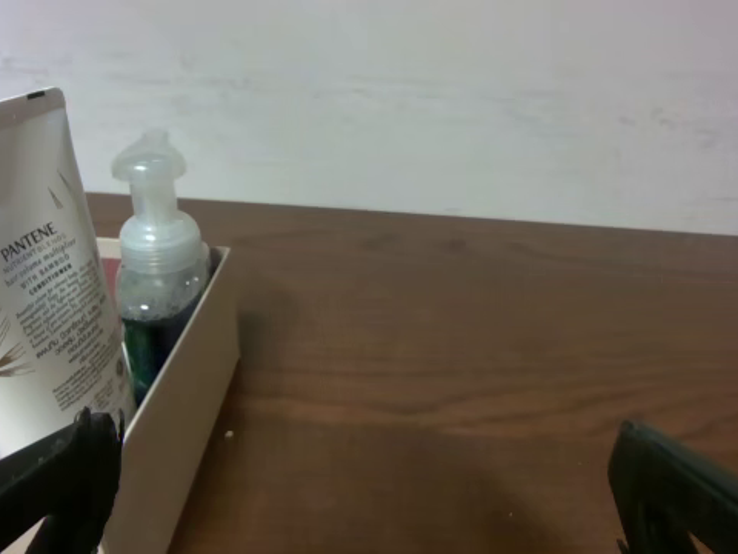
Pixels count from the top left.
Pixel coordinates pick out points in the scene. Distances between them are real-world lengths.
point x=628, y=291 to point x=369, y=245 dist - 26.3 cm.
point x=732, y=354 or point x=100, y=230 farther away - Point x=100, y=230.
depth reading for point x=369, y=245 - 54.2 cm.
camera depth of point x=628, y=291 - 49.1 cm.
